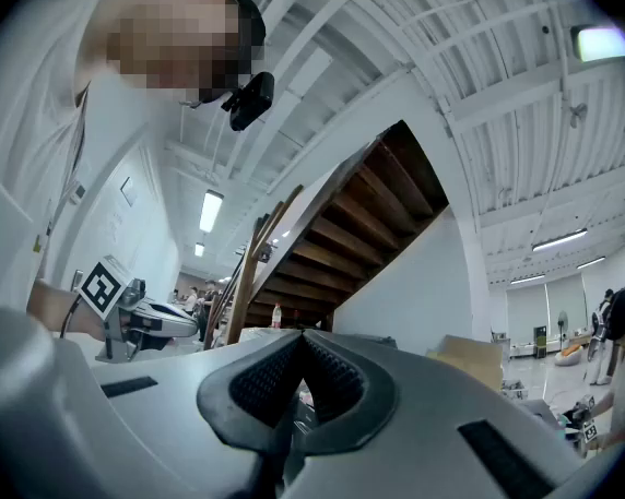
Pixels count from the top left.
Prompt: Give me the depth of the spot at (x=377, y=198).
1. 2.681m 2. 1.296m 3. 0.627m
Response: 2

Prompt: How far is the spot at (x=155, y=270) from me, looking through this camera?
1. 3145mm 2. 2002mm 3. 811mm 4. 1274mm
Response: 2

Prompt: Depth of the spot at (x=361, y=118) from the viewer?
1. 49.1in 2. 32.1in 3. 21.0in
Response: 2

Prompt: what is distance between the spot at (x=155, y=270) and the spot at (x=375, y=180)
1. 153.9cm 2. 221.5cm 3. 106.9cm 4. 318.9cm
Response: 4

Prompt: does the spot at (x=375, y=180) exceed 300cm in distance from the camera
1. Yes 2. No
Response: 2

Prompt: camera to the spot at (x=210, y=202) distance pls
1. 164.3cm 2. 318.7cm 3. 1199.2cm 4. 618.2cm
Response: 1

